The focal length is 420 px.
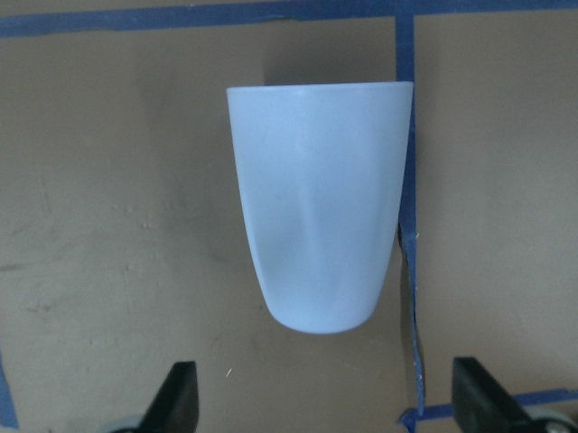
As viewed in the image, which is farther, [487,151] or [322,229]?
[487,151]

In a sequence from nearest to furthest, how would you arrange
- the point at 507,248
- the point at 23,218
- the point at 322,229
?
the point at 322,229 → the point at 23,218 → the point at 507,248

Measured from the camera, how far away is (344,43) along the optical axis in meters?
0.212

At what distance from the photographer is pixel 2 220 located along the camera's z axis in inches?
8.47

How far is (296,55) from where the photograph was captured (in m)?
0.211

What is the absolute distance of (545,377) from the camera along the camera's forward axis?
26.4 centimetres

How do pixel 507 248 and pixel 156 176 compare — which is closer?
pixel 156 176

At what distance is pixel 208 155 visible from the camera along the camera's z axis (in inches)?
8.56

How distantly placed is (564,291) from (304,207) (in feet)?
0.621

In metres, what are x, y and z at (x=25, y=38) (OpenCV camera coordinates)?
(-0.126, -0.086, 0.199)

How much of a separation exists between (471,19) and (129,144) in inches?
7.35

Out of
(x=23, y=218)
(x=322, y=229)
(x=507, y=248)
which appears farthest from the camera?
(x=507, y=248)

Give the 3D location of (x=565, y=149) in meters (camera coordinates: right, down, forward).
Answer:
(0.155, -0.039, 0.234)

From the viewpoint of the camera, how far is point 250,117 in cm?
16.4

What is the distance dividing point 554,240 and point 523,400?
0.348ft

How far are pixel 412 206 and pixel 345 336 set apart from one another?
0.280ft

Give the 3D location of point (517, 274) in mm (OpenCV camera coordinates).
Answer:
(135, 34, 248)

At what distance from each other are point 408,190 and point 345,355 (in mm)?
104

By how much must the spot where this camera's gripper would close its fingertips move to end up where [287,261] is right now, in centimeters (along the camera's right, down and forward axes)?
(-1.3, -4.0, 1.5)

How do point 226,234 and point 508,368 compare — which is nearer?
point 226,234

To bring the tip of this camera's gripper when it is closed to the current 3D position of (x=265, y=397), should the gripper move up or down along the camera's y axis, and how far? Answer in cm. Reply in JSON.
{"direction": "down", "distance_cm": 4.9}

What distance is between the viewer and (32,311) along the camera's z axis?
0.226 metres

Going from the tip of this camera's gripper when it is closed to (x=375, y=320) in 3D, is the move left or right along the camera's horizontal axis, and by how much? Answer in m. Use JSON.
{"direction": "right", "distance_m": 0.038}

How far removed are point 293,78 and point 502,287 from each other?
17.1cm

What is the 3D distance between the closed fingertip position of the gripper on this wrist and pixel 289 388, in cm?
10.1

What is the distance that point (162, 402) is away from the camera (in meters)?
0.118

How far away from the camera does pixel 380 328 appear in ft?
0.812
